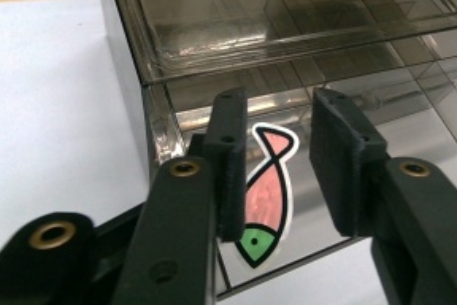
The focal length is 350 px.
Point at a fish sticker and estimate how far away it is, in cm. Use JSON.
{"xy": [265, 199], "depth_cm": 13.2}
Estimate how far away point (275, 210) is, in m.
0.131
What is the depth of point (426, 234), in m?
0.053
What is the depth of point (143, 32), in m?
0.128
